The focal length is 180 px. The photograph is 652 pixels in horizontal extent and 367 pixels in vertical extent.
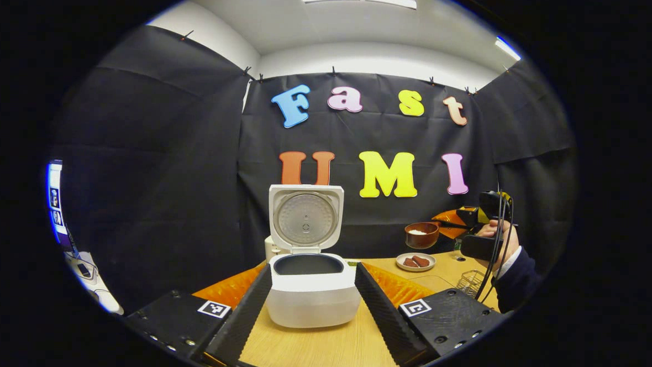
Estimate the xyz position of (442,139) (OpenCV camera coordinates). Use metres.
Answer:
(0.774, -0.336, 0.945)

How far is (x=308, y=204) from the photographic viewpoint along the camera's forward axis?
53.1 cm

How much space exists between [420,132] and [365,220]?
732 mm

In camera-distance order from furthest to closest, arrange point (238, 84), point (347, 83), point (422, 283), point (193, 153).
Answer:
point (347, 83) → point (238, 84) → point (193, 153) → point (422, 283)

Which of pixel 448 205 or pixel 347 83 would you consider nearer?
pixel 448 205

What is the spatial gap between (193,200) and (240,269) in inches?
22.19

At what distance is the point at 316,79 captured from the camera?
3.433ft

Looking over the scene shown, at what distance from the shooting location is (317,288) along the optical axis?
0.270 m

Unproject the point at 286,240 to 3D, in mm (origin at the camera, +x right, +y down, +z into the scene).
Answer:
(-126, 208, 526)

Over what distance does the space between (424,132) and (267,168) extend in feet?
3.381

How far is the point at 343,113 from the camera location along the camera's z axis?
1033mm

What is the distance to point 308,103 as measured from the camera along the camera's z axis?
1.043 meters

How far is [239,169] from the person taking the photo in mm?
961

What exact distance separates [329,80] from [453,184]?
114.4cm

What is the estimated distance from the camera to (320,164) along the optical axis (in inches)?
40.07

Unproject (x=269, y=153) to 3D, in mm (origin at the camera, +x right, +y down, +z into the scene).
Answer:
(-341, -209, 1012)

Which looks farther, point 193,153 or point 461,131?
point 461,131

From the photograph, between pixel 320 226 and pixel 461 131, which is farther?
pixel 461 131

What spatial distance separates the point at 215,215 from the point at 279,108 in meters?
0.847

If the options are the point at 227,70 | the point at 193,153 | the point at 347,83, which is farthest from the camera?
the point at 347,83

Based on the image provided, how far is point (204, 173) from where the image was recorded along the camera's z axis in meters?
0.736

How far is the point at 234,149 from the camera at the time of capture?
3.032ft

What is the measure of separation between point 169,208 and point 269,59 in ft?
5.845
